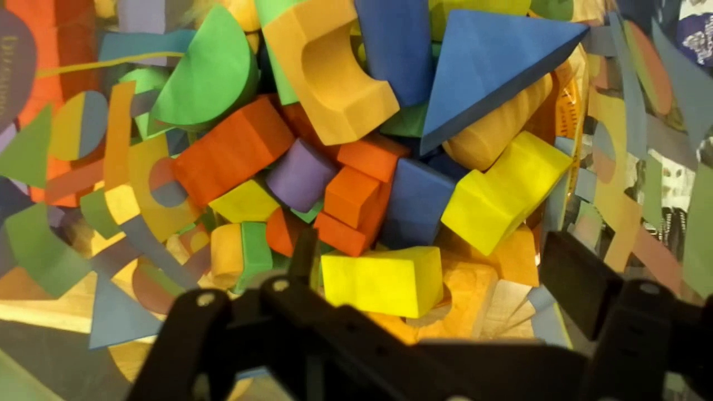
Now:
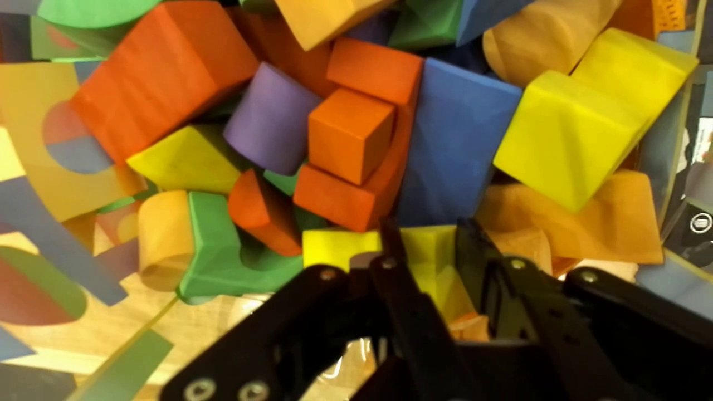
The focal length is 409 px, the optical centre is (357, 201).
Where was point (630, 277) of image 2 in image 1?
[526, 302]
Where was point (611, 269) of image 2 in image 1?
[515, 296]
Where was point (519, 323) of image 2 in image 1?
on the gripper
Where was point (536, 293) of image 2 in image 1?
on the gripper
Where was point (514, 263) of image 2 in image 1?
on the gripper
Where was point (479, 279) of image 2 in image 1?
on the gripper
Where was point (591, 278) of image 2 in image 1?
on the gripper
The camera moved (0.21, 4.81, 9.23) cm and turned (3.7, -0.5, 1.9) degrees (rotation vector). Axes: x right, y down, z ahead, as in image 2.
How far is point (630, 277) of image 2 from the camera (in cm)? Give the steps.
Same point in image 1: (526, 302)
Lens distortion: small
Without the rotation = (526, 302) rotated by (-3.7, 0.5, -1.9) degrees = (537, 325)
Disparity in x = 537 − 630 = -93 px
Pixels from centre = 537 − 357 = 180 px
Depth = (focal length × move right − pixels from centre × move ahead) ÷ disparity = (409 × 0.21 − 180 × 9.23) ÷ (-93) = (85.89 − 1661.4) ÷ (-93) = -1575.51 ÷ (-93) = 16.9 cm
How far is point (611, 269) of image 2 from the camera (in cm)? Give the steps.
Same point in image 1: (515, 296)
Lens distortion: small
Without the rotation = (515, 296) rotated by (-3.7, 0.5, -1.9) degrees = (525, 319)
Disparity in x = 525 − 611 = -86 px
Pixels from centre = 525 − 357 = 168 px
Depth = (focal length × move right − pixels from centre × move ahead) ÷ disparity = (409 × 0.21 − 168 × 9.23) ÷ (-86) = (85.89 − 1550.64) ÷ (-86) = -1464.75 ÷ (-86) = 17.0 cm
